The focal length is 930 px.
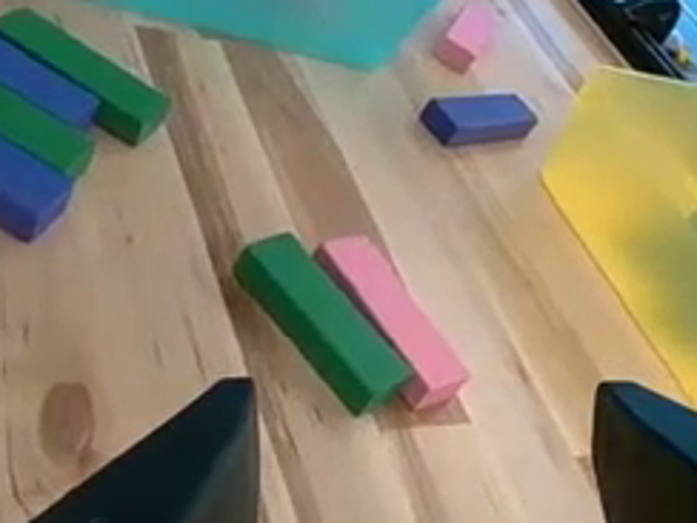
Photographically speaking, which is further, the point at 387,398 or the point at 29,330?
the point at 387,398

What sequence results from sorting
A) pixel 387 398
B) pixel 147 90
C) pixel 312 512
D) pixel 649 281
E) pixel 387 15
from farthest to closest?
pixel 387 15 → pixel 649 281 → pixel 147 90 → pixel 387 398 → pixel 312 512

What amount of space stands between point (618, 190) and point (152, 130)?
23.5cm

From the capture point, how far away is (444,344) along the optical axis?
1.173 ft

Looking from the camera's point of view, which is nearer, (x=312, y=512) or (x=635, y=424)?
(x=635, y=424)

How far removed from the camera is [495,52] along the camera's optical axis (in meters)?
0.610

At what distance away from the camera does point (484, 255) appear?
438 mm

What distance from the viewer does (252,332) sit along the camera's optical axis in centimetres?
33.7

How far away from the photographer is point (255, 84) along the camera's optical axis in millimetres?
453

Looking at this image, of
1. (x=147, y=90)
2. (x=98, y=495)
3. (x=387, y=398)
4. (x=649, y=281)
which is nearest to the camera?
(x=98, y=495)

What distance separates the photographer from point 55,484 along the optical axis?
10.35 inches

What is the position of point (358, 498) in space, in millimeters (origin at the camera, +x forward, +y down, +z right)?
(307, 78, 3)

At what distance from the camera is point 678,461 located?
8.5 cm

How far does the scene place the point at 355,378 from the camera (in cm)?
32.7

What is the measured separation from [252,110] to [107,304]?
0.495 feet

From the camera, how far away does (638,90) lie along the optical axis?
501 mm

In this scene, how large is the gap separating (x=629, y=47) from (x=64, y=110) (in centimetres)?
50.2

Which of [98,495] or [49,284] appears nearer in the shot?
[98,495]

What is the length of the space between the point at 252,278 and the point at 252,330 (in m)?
0.020

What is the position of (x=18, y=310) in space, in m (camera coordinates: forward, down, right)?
(0.299, 0.016, -0.106)

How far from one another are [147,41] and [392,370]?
0.680 feet

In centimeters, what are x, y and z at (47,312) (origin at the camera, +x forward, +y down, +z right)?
(30.3, 1.7, -9.8)

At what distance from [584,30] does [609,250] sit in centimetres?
30.1
